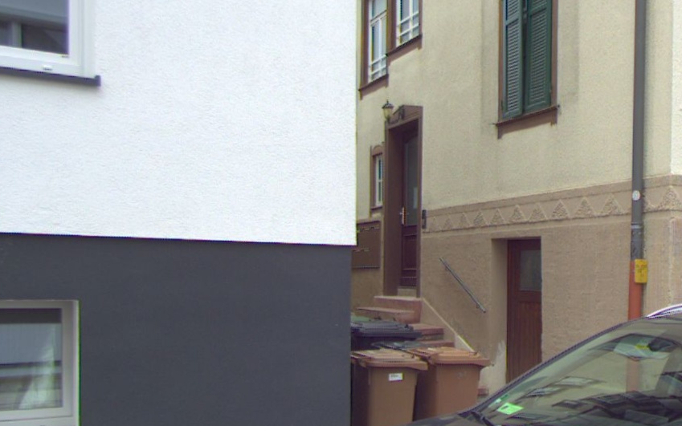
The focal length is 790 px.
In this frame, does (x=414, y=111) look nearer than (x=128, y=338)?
No

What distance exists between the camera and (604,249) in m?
7.35

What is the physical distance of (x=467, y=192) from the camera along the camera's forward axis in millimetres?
9830

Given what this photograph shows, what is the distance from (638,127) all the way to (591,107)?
0.76 meters

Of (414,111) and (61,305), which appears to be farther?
(414,111)

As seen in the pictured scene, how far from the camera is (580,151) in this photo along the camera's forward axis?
305 inches

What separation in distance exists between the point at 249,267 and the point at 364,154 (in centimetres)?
802

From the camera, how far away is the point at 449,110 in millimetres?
10392

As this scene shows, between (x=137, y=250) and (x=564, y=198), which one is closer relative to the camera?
(x=137, y=250)

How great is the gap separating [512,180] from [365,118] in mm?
4373

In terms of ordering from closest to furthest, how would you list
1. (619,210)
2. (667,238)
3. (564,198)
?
(667,238), (619,210), (564,198)

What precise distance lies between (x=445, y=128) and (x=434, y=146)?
1.25ft

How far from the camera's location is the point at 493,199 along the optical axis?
30.1ft

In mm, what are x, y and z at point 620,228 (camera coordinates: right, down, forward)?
(2615, 122, 7144)

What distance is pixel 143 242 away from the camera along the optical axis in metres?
4.86

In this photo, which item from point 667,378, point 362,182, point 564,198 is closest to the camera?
point 667,378

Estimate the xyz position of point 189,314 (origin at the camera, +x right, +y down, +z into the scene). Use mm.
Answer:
(-893, 595, 4945)

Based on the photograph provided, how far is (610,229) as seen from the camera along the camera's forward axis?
23.9 ft

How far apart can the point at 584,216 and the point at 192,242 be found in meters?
4.26

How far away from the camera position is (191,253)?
16.2 feet

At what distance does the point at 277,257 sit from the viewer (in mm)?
5155

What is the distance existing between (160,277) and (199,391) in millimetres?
701

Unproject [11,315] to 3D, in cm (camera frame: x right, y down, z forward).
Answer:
(-203, 64, 531)
